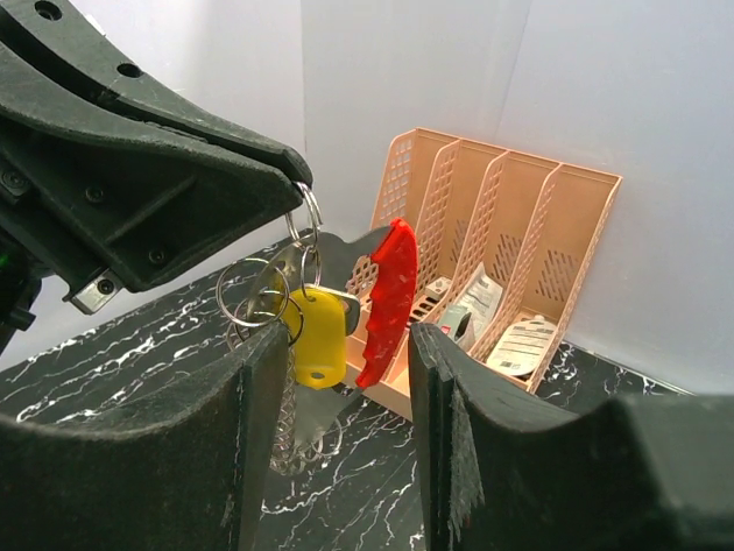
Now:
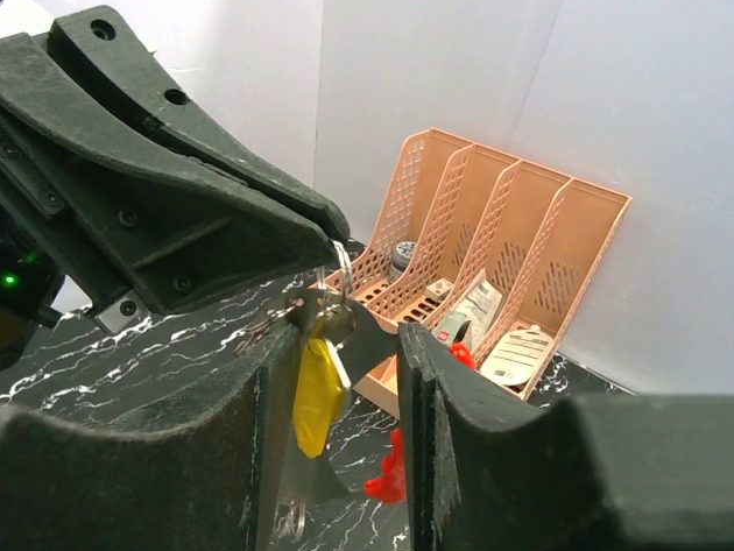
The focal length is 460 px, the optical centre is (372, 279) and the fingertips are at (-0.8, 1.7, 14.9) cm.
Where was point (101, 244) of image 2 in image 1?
[71, 222]
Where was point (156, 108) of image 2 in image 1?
[110, 81]
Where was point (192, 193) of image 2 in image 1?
[154, 156]
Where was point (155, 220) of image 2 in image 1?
[122, 196]
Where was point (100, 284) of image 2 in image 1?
[76, 267]
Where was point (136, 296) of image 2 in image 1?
[113, 274]
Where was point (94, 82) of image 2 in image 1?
[45, 60]
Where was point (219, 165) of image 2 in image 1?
[178, 127]
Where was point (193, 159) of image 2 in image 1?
[152, 123]
